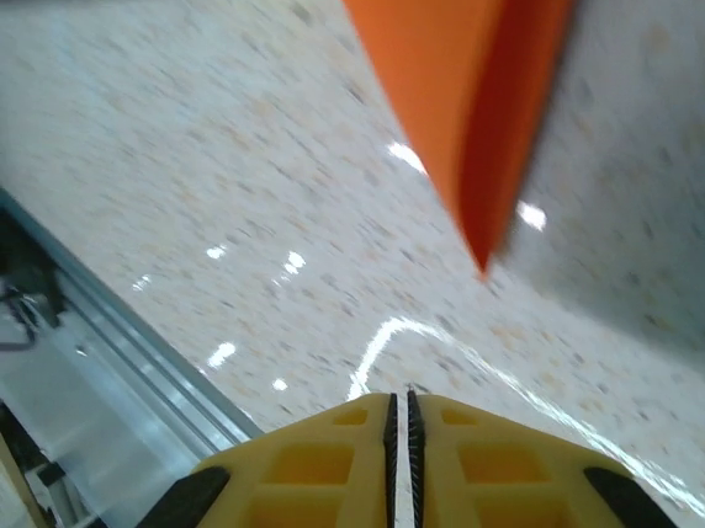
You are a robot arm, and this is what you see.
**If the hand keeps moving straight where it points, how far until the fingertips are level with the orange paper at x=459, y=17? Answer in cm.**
Around 3.2 cm forward.

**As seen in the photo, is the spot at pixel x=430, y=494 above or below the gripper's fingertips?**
In the photo, the spot at pixel x=430, y=494 is below the gripper's fingertips.

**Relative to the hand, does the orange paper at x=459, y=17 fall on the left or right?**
Right.

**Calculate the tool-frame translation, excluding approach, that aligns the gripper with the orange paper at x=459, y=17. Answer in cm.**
Move 1.0 cm right and 6.9 cm up.

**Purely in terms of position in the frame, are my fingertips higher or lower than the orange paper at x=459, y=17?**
The fingertips are lower in the frame.

